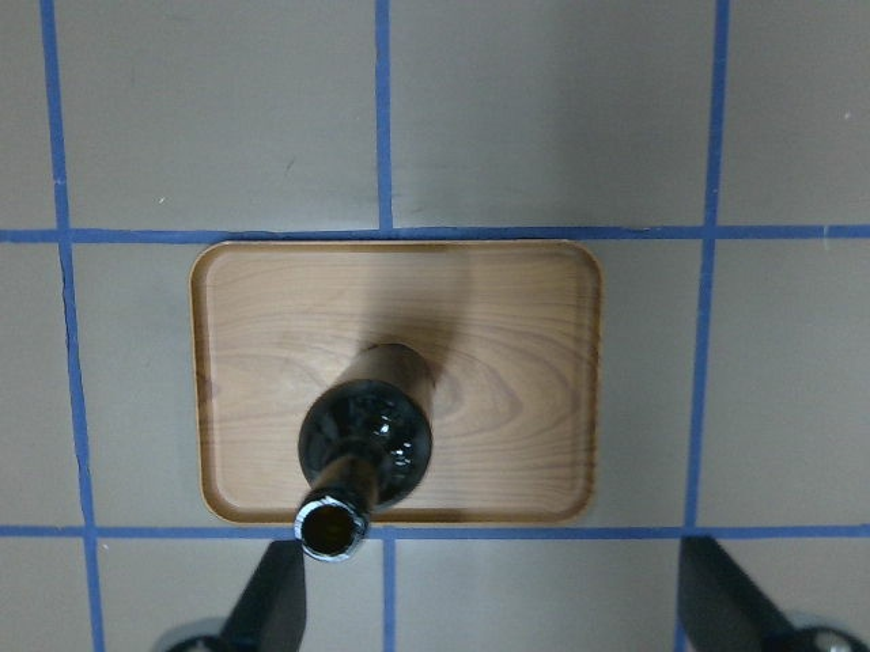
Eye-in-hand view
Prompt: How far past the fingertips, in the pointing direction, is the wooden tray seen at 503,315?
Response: about 32.6 cm

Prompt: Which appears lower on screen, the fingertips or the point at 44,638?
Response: the point at 44,638

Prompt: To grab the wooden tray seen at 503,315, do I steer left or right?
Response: right

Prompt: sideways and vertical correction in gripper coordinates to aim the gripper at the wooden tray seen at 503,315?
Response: 3.7 cm right; 3.3 cm up

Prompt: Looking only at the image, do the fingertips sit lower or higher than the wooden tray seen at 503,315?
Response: lower

